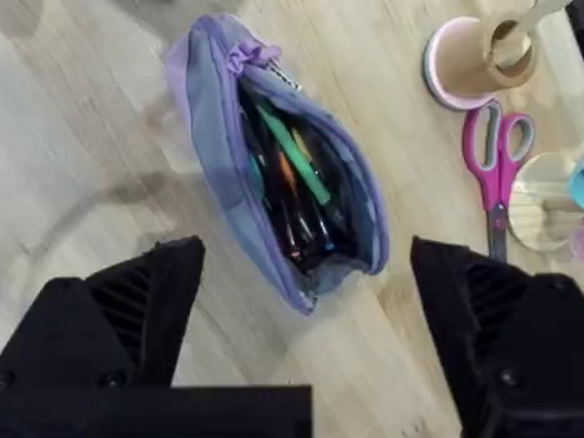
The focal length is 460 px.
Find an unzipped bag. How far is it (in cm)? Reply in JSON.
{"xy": [273, 162], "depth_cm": 34.9}
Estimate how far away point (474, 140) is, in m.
0.435
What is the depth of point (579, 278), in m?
0.498
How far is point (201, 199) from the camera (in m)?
0.366
